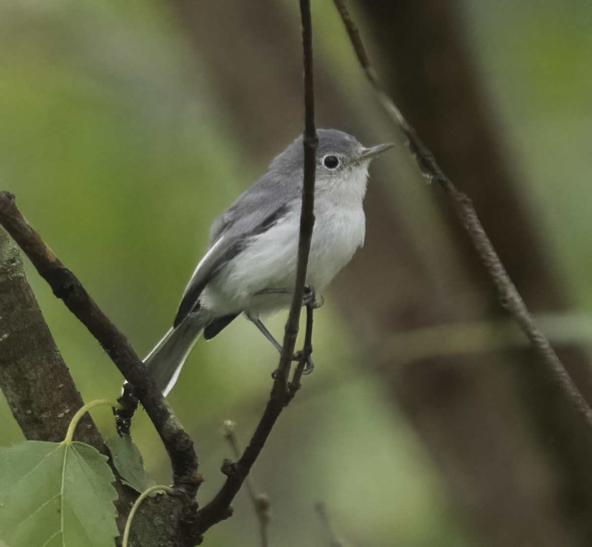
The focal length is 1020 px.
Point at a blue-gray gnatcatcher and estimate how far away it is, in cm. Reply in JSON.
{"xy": [272, 245], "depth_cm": 27.5}
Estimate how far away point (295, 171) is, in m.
0.297
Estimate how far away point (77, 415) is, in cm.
21.2
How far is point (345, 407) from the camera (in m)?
0.322
